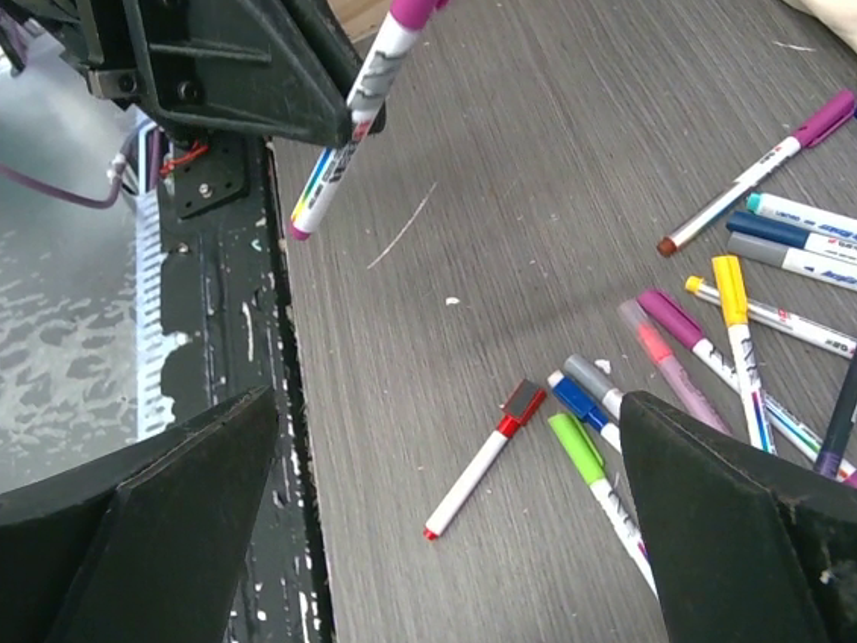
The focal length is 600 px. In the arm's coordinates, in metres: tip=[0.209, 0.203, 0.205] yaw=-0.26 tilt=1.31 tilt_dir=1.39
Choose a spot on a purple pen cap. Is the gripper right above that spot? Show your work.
Purple pen cap: at (838, 111)
Spot straight below the gripper: (555, 509)
Error right in the image ~ 0.181 m
Error up in the image ~ 0.211 m
Image right, in the arm's axes = (cos(yaw), sin(yaw)) = (cos(-0.26), sin(-0.26)) = (0.966, -0.257)
Image up, in the arm's axes = (-sin(yaw), cos(yaw)) = (0.257, 0.966)
Move = error right * image right + error up * image up = 0.181 * (0.966, -0.257) + 0.211 * (0.257, 0.966) = (0.229, 0.157) m
Target = tip + move = (0.209, 0.203) + (0.229, 0.157) = (0.438, 0.360) m
Length of the move = sqrt(0.229**2 + 0.157**2) = 0.278 m
Lined up (within 0.02 m)? 0.278 >= 0.02, so no
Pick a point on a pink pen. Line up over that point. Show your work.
Pink pen: at (660, 346)
Spot straight below the gripper: (555, 509)
Error right in the image ~ 0.065 m
Error up in the image ~ 0.082 m
Image right, in the arm's axes = (cos(yaw), sin(yaw)) = (cos(-0.26), sin(-0.26)) = (0.966, -0.257)
Image up, in the arm's axes = (-sin(yaw), cos(yaw)) = (0.257, 0.966)
Move = error right * image right + error up * image up = 0.065 * (0.966, -0.257) + 0.082 * (0.257, 0.966) = (0.084, 0.063) m
Target = tip + move = (0.209, 0.203) + (0.084, 0.063) = (0.293, 0.266) m
Length of the move = sqrt(0.084**2 + 0.063**2) = 0.105 m
Lined up before moving (within 0.02 m)? 0.105 >= 0.02, so no
